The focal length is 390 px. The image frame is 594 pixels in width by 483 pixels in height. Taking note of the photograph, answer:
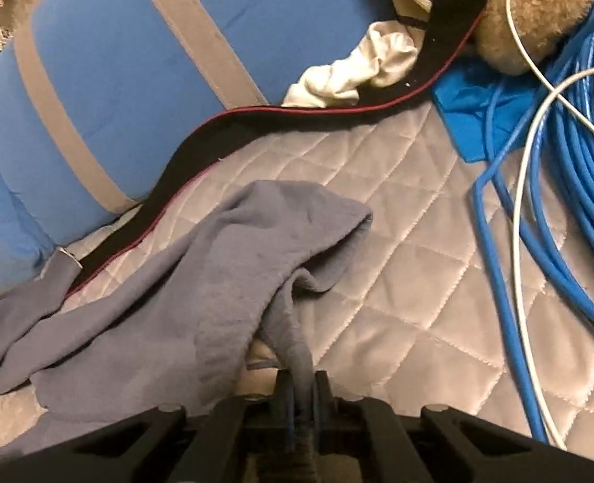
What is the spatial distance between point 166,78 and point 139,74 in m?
0.033

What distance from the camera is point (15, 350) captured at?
1.283 ft

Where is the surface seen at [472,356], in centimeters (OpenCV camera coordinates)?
(8.3, 5.2, 16.3)

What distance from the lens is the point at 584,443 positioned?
110 millimetres

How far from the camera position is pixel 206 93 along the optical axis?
374 millimetres

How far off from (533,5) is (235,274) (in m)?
0.247

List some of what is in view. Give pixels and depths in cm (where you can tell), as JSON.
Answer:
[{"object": "beige diamond-quilted bed cover", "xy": [410, 267], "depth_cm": 21.2}, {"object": "quilted bed", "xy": [405, 308], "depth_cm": 19.7}, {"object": "soft grey fleece garment", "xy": [197, 308]}]

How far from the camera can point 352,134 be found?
0.315 meters

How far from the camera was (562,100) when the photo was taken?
18.0 cm

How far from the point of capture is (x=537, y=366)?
143 mm

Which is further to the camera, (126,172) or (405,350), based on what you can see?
(126,172)

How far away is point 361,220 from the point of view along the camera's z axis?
0.715ft

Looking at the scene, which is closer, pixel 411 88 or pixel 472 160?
pixel 472 160

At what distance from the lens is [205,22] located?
1.096 ft

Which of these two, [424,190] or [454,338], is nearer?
[454,338]

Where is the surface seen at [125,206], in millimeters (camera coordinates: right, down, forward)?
(-223, -49, 471)

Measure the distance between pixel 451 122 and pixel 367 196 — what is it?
3.47 inches

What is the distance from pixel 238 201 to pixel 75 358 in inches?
7.96
